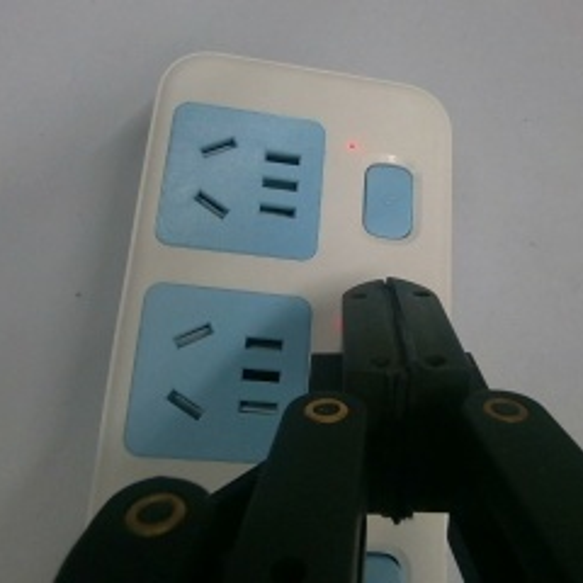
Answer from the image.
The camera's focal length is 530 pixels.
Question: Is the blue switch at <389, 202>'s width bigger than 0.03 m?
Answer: Nope.

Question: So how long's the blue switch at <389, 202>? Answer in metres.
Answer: Somewhere around 0.019 m.

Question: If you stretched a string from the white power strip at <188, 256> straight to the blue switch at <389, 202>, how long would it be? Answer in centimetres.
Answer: My estimate is 4.8 cm.

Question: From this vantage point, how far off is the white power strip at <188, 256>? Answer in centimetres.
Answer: 11.1 cm or so.

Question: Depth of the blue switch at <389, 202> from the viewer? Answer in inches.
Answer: Looks like 4.9 in.

